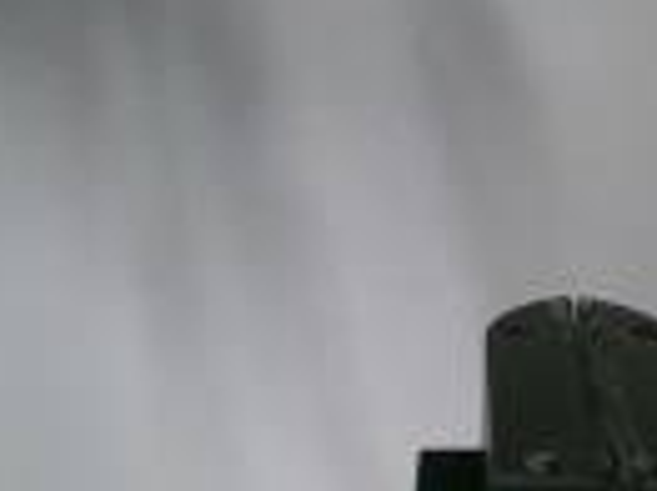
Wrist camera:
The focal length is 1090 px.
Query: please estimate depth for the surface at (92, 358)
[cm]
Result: 29.4 centimeters.
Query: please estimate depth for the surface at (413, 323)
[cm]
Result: 28.4 centimeters.
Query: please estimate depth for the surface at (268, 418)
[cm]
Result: 27.6 centimeters.
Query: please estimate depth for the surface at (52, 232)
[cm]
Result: 31.8 centimeters.
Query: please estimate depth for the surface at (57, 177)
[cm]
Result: 32.8 centimeters.
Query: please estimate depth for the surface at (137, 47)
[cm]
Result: 35.1 centimeters.
